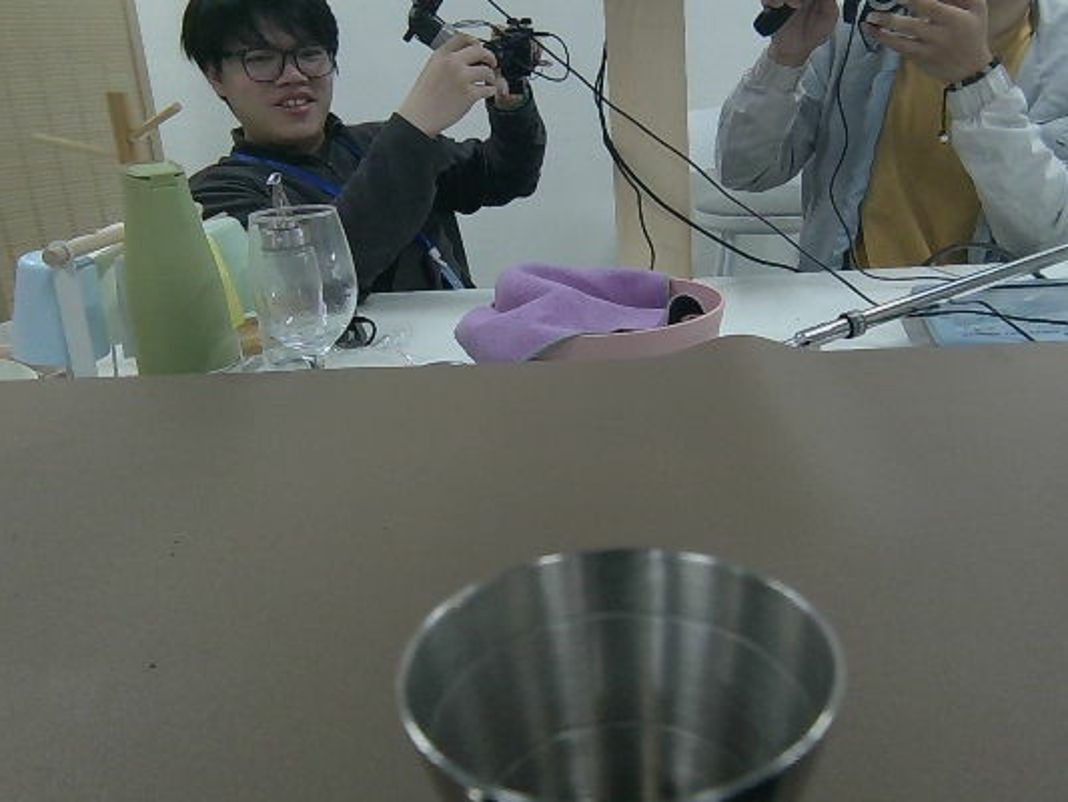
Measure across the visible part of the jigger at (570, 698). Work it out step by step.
Physical span ~ 9.5 cm
Endpoints: (399, 698), (842, 698)
Span in pixels = 842 - 399 = 443 px
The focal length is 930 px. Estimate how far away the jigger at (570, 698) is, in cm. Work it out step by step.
Depth = focal length * physical span / span in pixels = 930 * 9.5 / 443 = 19.9 cm
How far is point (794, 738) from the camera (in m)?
0.21
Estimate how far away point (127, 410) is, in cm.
55.7
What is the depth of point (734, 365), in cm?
55.0
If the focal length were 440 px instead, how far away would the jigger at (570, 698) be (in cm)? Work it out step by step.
Depth = focal length * physical span / span in pixels = 440 * 9.5 / 443 = 9.4 cm
